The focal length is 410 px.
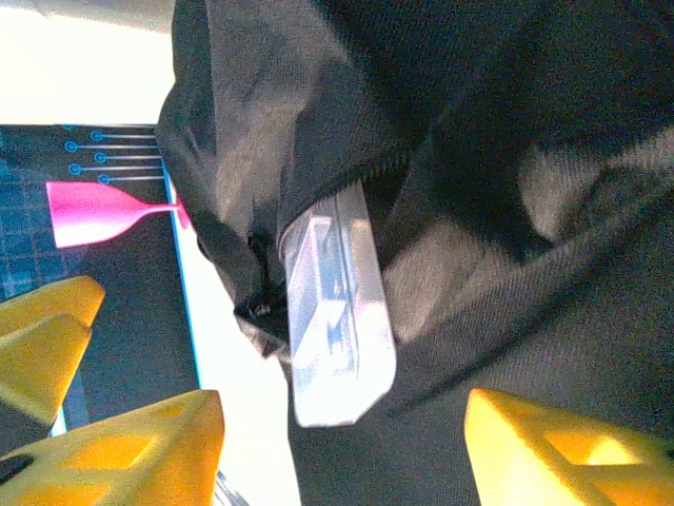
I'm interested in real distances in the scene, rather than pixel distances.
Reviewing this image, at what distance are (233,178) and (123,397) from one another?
25.61 inches

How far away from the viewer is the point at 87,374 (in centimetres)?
66.4

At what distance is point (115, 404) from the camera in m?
0.682

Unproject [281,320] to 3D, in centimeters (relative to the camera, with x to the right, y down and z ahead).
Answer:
(-3.0, 3.3, 21.7)

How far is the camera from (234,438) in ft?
1.857

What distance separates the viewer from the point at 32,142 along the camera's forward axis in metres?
0.642

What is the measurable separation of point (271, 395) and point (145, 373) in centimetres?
39.1

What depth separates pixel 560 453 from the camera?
65 millimetres

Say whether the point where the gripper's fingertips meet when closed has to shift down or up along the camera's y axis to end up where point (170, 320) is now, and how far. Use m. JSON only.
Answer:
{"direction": "down", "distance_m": 0.080}

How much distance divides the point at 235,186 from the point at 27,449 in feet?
0.468

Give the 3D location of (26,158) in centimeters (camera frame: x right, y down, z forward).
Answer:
(-48.7, -15.4, 63.7)

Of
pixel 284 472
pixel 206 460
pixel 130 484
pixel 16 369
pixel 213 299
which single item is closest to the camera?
pixel 130 484

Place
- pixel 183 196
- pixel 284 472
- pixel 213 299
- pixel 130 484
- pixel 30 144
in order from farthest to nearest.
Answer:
pixel 30 144
pixel 213 299
pixel 284 472
pixel 183 196
pixel 130 484

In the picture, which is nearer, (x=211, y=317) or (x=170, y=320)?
(x=211, y=317)

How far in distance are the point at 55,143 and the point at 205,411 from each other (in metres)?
0.749

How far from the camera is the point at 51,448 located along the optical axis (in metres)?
0.066

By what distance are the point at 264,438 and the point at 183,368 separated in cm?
34.2

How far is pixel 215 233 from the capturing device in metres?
0.238

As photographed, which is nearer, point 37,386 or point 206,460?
point 206,460

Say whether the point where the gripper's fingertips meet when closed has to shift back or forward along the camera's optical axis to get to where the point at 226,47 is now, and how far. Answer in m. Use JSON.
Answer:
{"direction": "forward", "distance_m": 0.053}

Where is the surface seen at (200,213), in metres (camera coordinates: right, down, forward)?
(-0.080, -0.025, 0.238)

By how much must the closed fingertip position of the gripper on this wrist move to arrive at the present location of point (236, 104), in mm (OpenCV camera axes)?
(-39, -91, 60)

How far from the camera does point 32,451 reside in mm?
66

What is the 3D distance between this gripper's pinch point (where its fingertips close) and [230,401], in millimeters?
518

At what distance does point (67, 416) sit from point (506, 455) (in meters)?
0.766

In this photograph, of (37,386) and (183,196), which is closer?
(37,386)

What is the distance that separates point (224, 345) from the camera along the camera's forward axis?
54.4 centimetres
